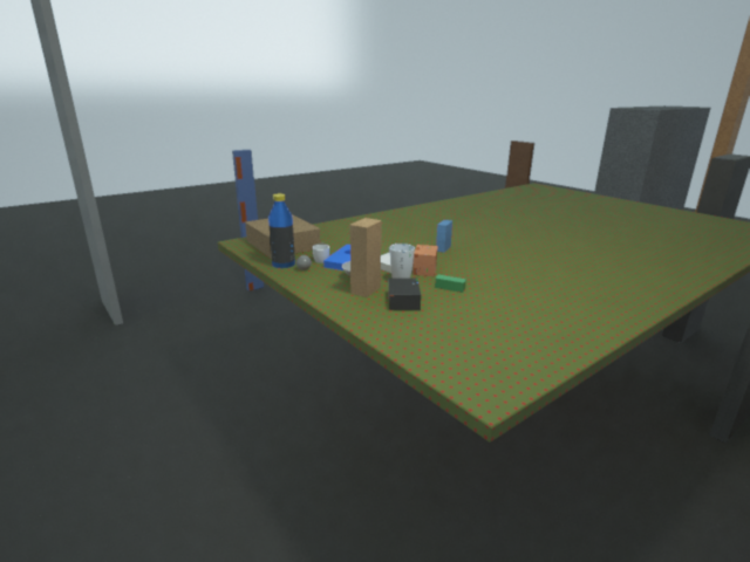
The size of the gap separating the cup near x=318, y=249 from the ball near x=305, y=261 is 0.039 m.
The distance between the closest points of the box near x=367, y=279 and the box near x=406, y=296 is 0.030 m.
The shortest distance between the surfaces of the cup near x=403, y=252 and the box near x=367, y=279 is 0.039 m.
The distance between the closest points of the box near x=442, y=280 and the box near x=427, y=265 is 0.052 m.
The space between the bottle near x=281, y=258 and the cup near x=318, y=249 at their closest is 0.051 m.
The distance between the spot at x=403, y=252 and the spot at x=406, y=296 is 0.152 m.
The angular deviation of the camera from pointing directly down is 67 degrees.
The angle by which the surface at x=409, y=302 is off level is 90 degrees.
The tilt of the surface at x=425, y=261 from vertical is 1 degree.
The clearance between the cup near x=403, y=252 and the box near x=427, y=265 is 0.025 m.
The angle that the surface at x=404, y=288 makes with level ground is 0 degrees.
